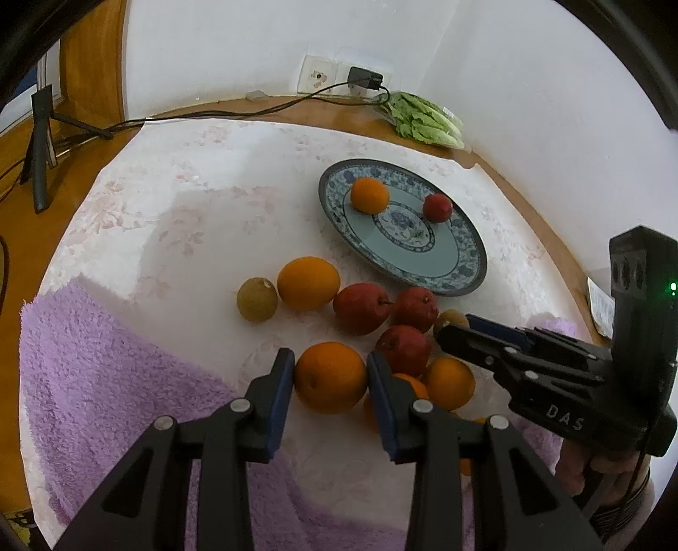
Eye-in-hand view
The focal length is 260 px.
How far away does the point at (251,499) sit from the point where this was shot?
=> about 78 mm
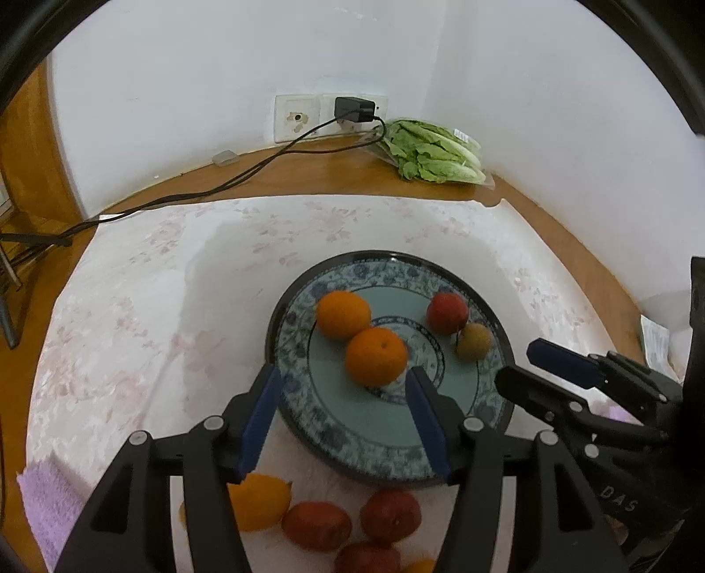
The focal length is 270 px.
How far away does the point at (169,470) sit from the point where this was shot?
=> about 60 mm
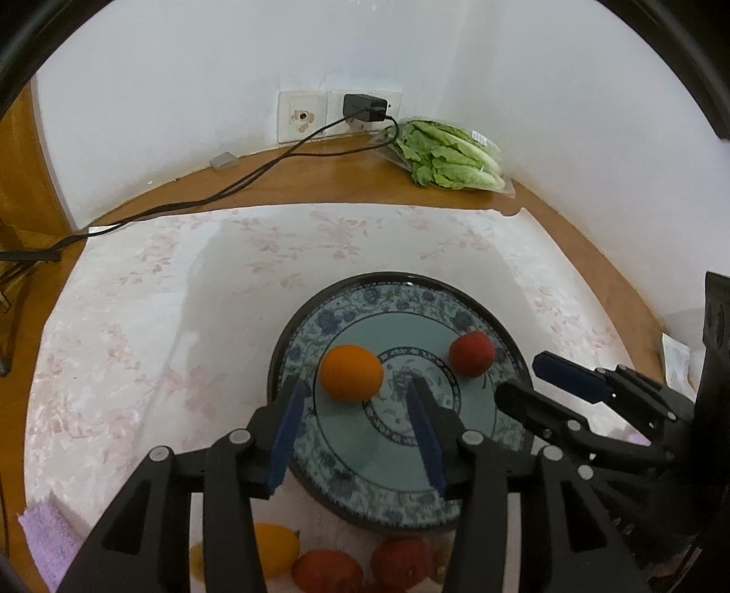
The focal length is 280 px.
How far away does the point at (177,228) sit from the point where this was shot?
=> about 235 mm
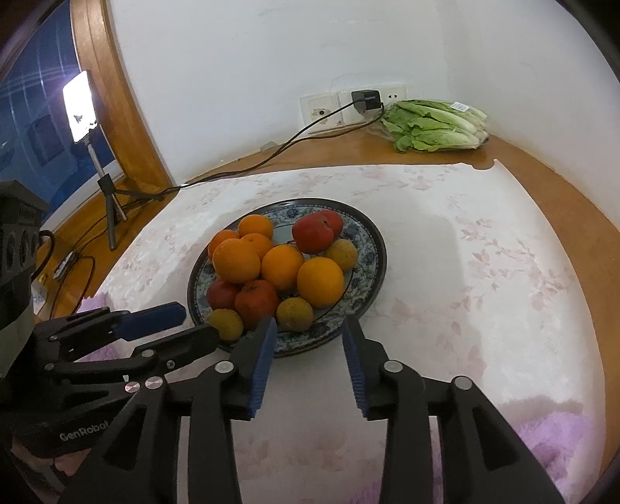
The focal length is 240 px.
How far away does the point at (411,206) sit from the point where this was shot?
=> about 239 mm
